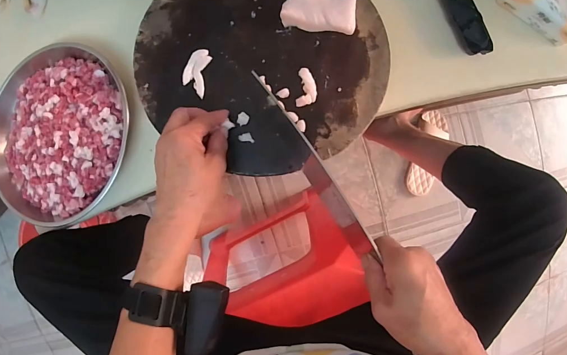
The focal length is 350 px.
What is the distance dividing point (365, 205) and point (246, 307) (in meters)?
0.58

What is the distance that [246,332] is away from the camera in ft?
1.22

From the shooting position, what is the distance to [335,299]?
43.6 cm

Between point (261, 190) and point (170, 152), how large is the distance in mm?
606

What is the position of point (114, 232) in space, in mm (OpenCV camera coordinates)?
(-240, 71, 445)

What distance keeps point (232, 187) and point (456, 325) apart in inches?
28.83

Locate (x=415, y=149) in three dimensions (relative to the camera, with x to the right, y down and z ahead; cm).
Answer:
(24.4, -5.9, 61.0)

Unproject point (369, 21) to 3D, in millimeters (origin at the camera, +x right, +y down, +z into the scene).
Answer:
(110, -199, 393)

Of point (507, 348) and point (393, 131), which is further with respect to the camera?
point (507, 348)

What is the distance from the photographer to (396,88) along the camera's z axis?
42.7cm

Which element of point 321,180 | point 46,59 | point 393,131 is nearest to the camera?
point 46,59

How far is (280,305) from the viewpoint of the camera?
0.44 m

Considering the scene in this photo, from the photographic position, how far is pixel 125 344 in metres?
0.26

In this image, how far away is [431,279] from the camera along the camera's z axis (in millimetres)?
256

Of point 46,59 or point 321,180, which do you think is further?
point 321,180

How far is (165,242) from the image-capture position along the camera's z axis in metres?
0.29

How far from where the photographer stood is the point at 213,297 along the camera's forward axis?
283 mm

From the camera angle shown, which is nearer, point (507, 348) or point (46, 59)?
point (46, 59)

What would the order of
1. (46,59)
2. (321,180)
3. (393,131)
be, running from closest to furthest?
(46,59), (393,131), (321,180)

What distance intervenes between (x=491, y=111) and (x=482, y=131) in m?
0.07

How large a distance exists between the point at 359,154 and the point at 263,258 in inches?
15.39

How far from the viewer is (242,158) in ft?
1.32

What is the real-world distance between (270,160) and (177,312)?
20.0 centimetres
